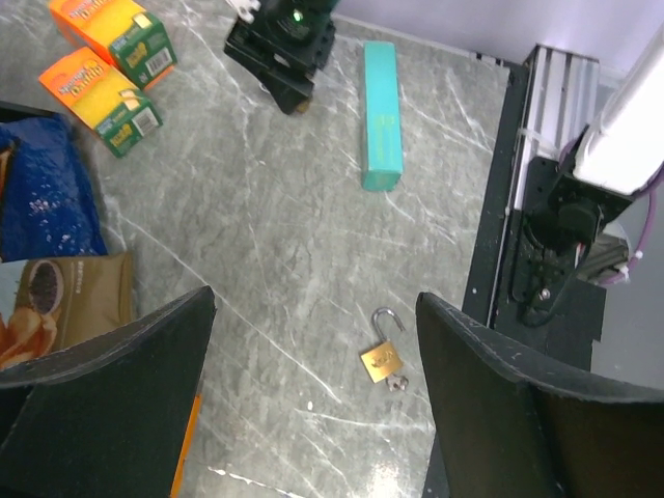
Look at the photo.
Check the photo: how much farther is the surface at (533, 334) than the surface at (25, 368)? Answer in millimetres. 380
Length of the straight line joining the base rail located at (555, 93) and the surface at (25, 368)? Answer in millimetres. 665
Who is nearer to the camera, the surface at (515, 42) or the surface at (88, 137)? surface at (88, 137)
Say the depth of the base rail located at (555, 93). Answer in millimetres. 567
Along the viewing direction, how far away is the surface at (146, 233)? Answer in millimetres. 470
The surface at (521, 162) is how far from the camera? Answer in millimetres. 529
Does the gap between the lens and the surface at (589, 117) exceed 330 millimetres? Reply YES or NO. YES
